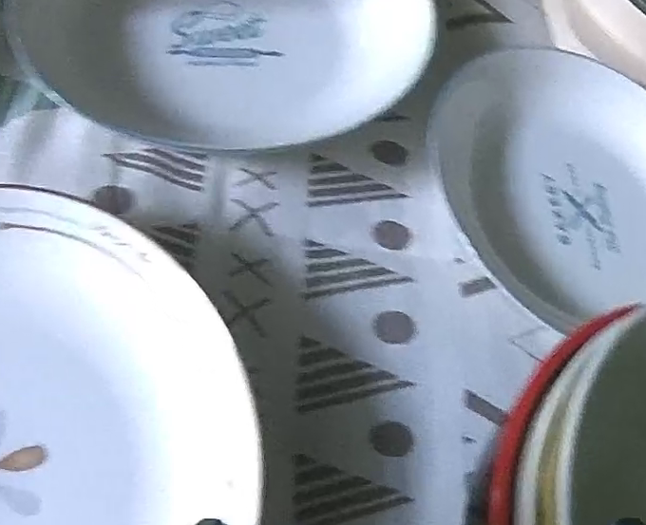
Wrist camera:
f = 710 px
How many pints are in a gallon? Eight pints
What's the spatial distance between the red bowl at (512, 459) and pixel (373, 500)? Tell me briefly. The distance from the red bowl at (512, 459) to pixel (373, 500) is 8.1 centimeters.
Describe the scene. Several plates or bowls sit on a light cloth printed with dark striped triangles, dots and crosses. Two pale dishes at the top have bluish designs in their centers, and a white one is at the lower left. At the lower right is a stack of dishes with red, white, yellowish and green colors.
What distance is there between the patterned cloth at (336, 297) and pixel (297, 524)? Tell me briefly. Measured point to point, the patterned cloth at (336, 297) and pixel (297, 524) are 9.3 centimeters apart.
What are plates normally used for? Serving and eating food
